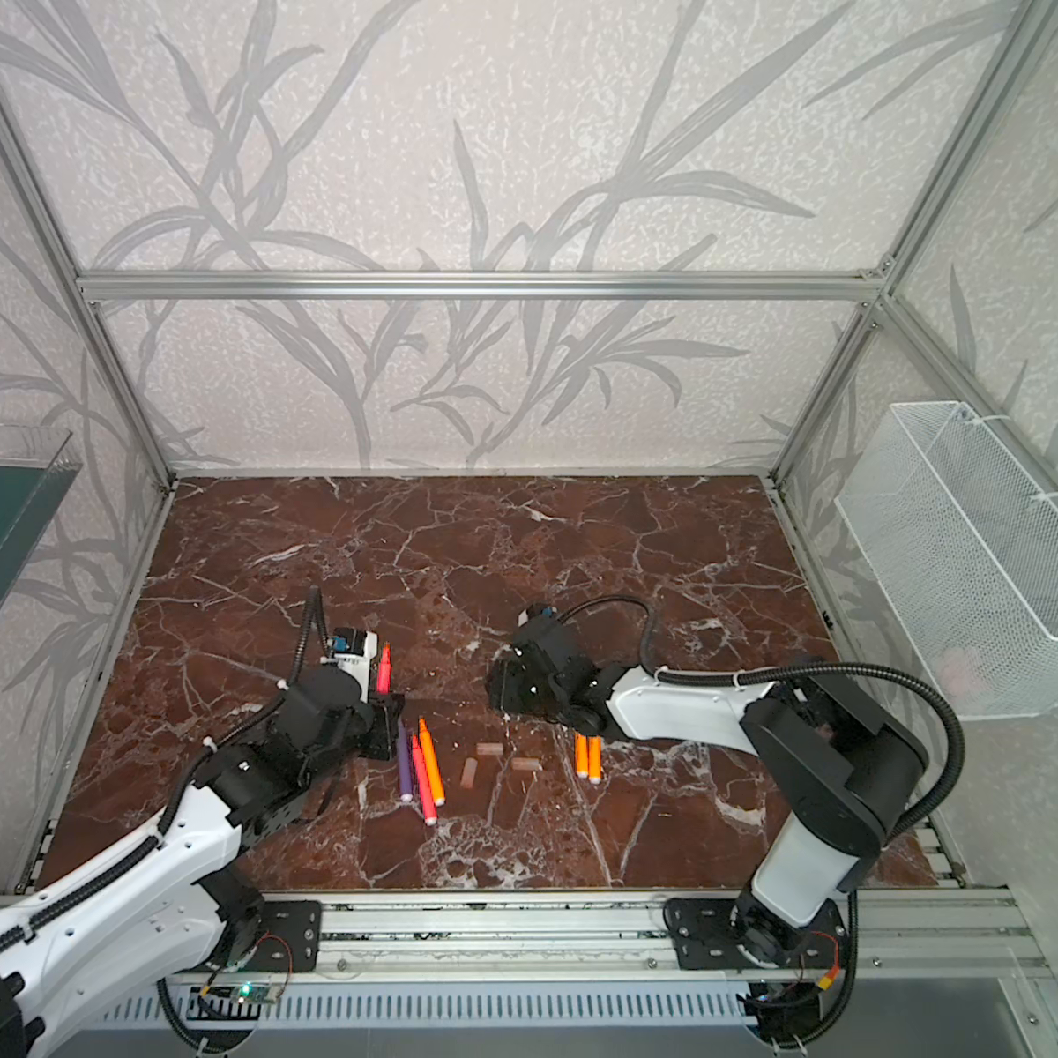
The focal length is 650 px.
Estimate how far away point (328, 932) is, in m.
0.764
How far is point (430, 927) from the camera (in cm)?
76.6
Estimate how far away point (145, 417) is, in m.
1.153
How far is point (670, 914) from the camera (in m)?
0.763
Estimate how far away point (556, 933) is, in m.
0.769
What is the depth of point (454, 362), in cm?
110.1
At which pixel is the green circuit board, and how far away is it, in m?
(243, 1001), 0.719 m
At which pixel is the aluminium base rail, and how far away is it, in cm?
(450, 937), 76.6 cm
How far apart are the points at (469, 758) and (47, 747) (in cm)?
60.2
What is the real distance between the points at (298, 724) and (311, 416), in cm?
70.1
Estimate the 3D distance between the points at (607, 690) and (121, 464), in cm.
92.1
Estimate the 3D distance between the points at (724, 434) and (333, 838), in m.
0.966
